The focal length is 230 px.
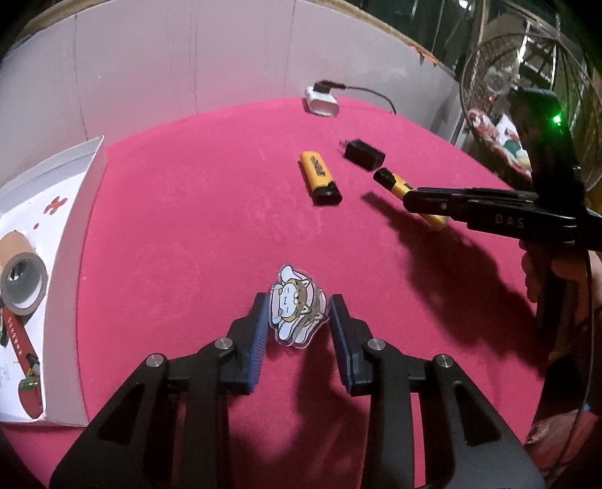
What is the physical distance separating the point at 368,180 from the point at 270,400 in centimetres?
22.8

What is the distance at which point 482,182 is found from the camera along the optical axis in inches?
12.57

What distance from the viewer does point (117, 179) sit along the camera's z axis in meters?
0.192

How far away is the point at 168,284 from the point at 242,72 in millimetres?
388

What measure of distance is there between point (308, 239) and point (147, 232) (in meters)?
0.127

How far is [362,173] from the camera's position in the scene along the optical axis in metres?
0.247

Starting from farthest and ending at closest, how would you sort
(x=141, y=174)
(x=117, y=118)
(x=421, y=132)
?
(x=421, y=132) > (x=117, y=118) > (x=141, y=174)

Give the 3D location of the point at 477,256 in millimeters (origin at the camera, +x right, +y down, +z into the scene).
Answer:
(190, 9, 189)

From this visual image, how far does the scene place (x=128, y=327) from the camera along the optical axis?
0.350ft

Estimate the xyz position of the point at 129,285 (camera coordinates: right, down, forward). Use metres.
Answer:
(-0.112, 0.025, 0.124)

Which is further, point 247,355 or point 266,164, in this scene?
point 266,164

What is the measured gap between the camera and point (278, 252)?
0.524 ft

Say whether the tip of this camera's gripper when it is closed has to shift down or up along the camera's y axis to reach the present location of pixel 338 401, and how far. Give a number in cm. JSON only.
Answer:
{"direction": "down", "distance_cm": 4.6}

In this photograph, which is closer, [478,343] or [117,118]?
[478,343]

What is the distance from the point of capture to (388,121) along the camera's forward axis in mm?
419

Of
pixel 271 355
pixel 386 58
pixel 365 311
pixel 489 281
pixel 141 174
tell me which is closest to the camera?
pixel 271 355

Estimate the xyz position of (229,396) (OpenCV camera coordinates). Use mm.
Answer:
(-34, 75, 96)

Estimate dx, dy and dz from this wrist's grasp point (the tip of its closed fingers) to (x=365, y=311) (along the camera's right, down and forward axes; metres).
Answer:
(0.044, 0.006, 0.008)

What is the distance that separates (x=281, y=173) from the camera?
223 mm

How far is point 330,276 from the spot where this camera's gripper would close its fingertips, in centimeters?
3.5

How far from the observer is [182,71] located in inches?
9.88

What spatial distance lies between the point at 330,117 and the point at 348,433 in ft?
1.431

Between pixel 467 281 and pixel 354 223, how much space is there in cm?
11.9

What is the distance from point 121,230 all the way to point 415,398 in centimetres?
24.2

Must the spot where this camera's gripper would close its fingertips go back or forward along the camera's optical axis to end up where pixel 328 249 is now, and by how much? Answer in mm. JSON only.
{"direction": "forward", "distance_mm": 36}

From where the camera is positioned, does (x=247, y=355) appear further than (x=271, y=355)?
No

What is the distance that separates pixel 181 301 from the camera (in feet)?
0.412
